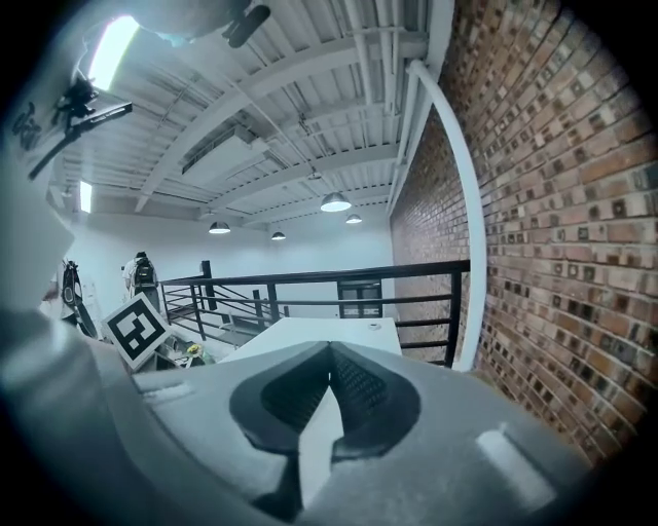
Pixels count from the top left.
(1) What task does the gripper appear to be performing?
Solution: Holding a thin white item
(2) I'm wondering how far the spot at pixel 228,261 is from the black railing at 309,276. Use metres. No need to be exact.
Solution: ~4.9 meters
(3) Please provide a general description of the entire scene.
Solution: The photograph shows a wide-angle view of an indoor space with a white beamed ceiling, hanging lamps and a brick wall on the right. A dark railing stands beyond a white surface, and a square black-and-white patterned marker is visible on the left. In the foreground, a gripper with dark, textured fingers is positioned around a thin white item.
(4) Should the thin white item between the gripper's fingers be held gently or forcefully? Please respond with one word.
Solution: Gently
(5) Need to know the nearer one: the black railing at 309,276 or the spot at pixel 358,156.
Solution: the black railing at 309,276
